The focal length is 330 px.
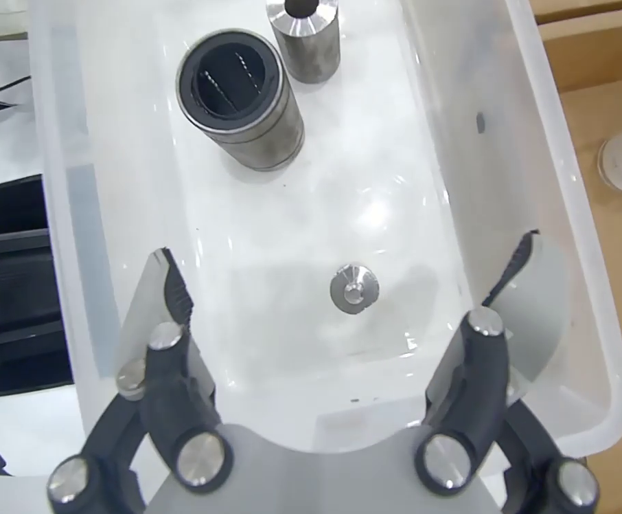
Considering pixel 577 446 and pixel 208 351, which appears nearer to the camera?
pixel 577 446

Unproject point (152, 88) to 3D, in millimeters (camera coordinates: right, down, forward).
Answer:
(-108, -114, 222)

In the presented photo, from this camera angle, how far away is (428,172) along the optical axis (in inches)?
7.87

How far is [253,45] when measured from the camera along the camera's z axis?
14.4cm

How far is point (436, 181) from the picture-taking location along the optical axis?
7.84 inches

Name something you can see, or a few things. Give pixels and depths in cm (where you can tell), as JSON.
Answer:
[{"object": "clear plastic bin", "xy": [522, 42]}, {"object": "linear bearing", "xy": [239, 104]}, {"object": "steel sleeve", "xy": [304, 24], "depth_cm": 15.9}]

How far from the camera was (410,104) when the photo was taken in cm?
20.0

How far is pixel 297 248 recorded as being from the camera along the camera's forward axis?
8.40 inches

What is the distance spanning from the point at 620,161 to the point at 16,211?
780mm

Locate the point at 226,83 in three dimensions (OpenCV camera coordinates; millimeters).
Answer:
(-44, -89, 165)

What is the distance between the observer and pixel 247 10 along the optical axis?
21.1 centimetres

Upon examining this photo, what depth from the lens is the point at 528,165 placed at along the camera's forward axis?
0.117 m

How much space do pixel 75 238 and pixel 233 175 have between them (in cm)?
10.4

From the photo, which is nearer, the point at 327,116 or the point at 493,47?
the point at 493,47

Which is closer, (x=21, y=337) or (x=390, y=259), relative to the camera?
(x=390, y=259)

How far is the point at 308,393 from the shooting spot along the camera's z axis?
21.4 centimetres

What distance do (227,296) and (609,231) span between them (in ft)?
0.817

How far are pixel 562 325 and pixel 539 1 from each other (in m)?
0.153
